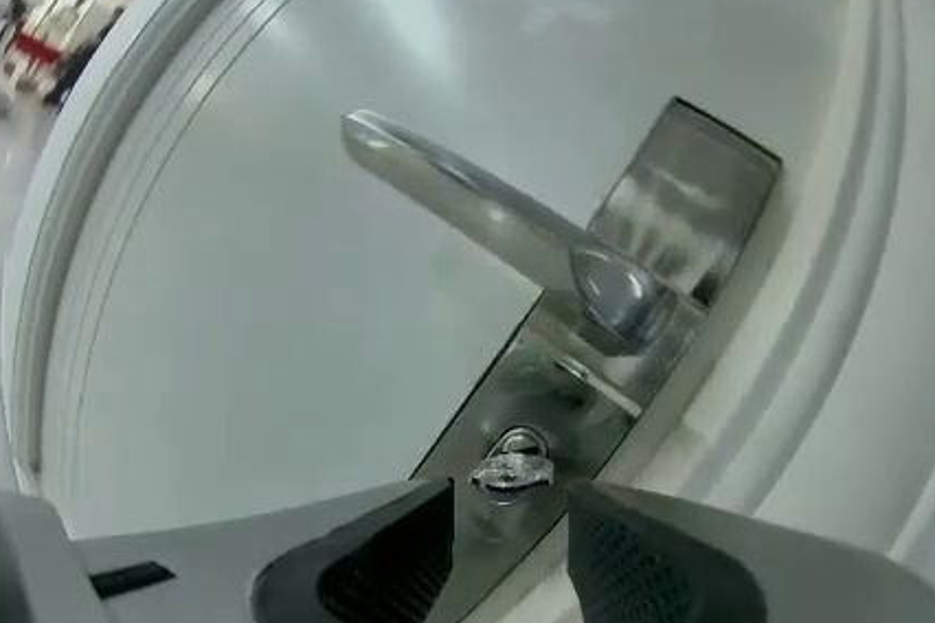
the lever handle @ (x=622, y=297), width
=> approx. 0.8 inches
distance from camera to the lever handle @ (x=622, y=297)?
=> approx. 3.4 inches
